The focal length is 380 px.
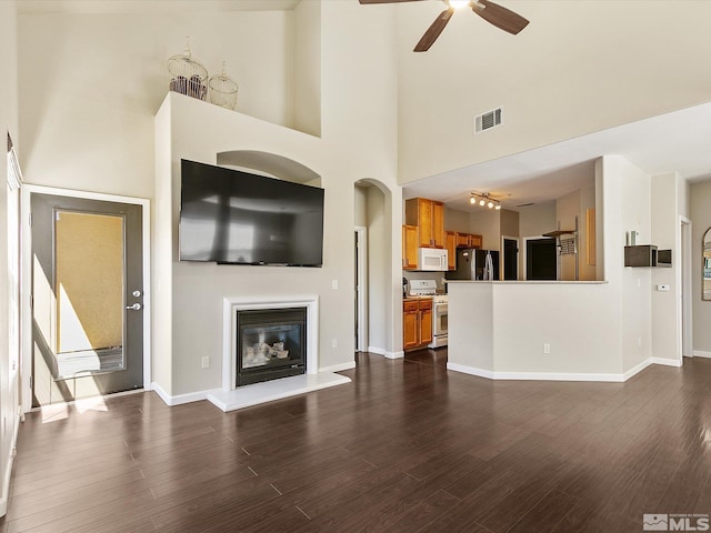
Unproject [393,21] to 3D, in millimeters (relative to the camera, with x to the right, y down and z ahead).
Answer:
(617, -3945, 6121)

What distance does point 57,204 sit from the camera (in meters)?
3.76

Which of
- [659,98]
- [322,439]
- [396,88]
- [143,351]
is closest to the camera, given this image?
[322,439]

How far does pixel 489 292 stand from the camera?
4816 millimetres

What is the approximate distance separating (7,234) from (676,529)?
420cm

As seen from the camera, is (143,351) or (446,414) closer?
(446,414)

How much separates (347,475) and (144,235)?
134 inches

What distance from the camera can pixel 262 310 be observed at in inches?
174

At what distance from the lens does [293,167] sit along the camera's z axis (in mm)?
4898

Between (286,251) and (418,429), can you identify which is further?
(286,251)

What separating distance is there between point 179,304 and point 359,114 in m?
3.67

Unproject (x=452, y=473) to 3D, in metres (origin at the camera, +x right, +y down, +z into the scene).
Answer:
(0.62, 1.33, 2.44)

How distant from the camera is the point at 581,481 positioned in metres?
2.33

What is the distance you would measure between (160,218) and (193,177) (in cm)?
70

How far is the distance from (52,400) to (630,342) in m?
6.60

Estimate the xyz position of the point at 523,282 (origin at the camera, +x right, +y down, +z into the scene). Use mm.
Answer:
(2102, 201, 4746)

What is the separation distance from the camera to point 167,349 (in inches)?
152

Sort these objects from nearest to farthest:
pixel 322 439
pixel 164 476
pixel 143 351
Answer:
pixel 164 476 → pixel 322 439 → pixel 143 351

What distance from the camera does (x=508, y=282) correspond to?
4762 millimetres

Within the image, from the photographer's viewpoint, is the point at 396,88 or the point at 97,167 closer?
the point at 97,167

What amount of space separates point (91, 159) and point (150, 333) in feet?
6.37

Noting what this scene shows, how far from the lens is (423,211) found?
703 centimetres

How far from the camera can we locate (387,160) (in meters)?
5.99
